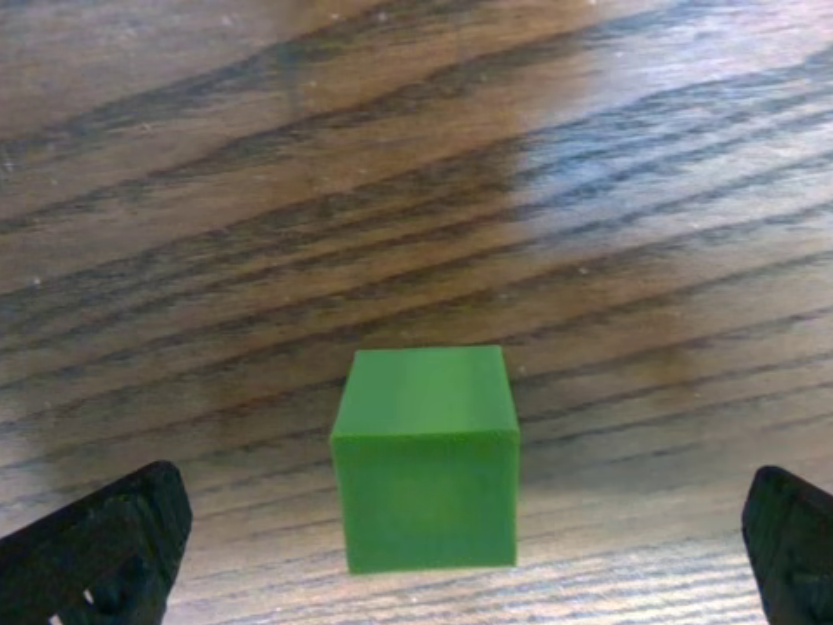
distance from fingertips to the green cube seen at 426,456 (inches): 0.9
